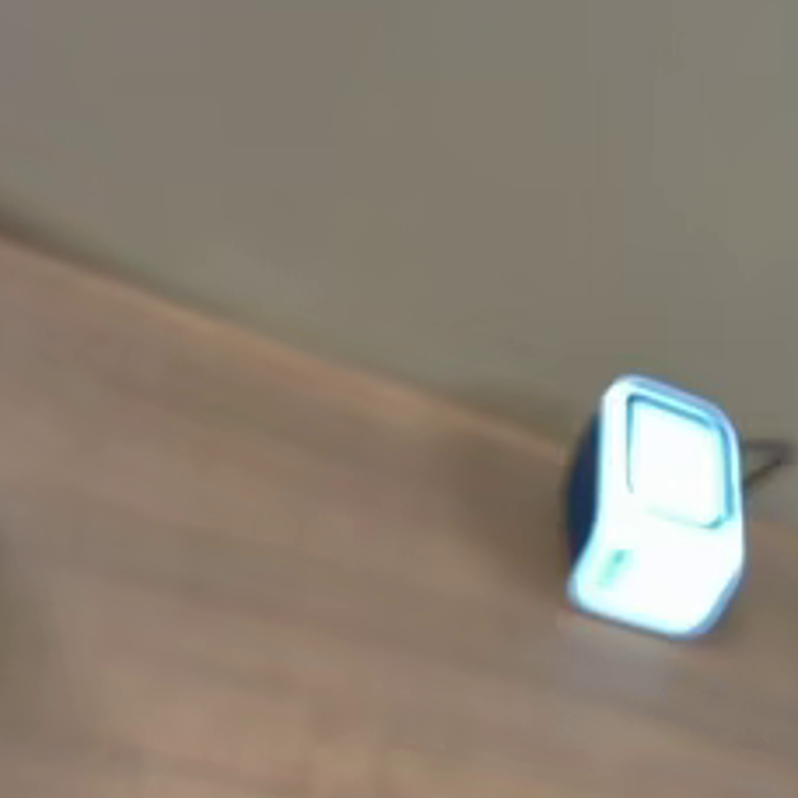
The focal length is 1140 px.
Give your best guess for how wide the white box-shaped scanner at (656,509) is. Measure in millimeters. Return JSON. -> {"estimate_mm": 99}
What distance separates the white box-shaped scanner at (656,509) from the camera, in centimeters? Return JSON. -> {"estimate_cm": 62.9}
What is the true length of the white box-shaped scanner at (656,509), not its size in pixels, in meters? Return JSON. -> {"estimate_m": 0.148}
